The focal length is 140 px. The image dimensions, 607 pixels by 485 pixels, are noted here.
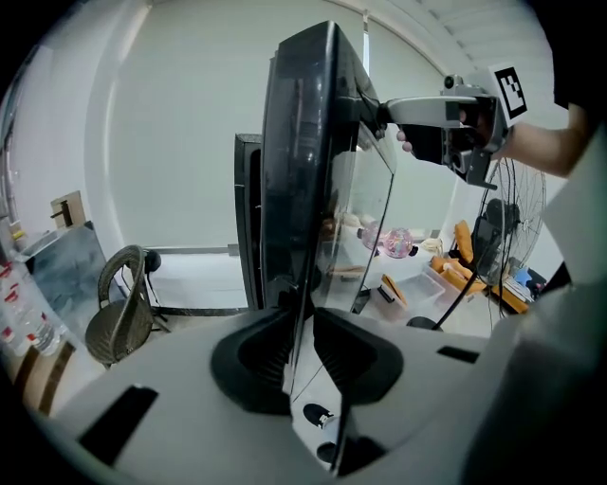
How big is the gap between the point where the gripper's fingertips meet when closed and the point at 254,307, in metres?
0.390

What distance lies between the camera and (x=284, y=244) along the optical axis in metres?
0.099

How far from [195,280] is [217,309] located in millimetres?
262

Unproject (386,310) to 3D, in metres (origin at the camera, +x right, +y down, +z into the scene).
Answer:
(0.616, 0.523, 0.922)

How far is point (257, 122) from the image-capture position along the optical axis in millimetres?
623

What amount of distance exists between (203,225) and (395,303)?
139.3cm

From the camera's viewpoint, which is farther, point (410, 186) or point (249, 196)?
point (410, 186)

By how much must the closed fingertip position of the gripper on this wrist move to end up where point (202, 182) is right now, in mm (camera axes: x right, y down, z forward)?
(-589, -387, 574)

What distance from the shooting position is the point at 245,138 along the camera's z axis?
0.781 feet

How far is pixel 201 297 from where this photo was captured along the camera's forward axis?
2.487 feet

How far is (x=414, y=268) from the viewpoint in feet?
4.057

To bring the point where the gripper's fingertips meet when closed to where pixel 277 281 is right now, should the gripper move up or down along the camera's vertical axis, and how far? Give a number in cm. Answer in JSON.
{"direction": "up", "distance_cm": 2.1}

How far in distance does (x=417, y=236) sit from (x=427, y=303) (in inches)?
34.93

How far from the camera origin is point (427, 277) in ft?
3.726

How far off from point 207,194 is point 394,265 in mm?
1463

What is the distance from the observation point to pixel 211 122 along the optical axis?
0.551 meters

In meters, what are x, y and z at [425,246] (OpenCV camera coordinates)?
(1.417, 0.073, 1.380)

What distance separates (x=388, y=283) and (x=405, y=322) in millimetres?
363

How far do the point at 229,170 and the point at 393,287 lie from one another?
1.359 meters

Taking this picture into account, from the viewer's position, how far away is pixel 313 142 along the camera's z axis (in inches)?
2.96

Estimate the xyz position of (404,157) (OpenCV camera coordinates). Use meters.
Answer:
(0.813, -0.674, 0.923)

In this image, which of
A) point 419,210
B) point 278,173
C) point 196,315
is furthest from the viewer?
point 419,210

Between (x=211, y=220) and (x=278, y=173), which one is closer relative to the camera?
(x=278, y=173)

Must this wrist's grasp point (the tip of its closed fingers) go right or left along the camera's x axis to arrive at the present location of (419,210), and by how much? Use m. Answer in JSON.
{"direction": "right", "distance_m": 1.179}

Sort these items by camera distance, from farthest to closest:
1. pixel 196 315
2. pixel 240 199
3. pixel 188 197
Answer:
pixel 196 315 → pixel 188 197 → pixel 240 199

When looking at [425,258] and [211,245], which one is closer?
[211,245]

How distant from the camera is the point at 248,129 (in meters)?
0.627
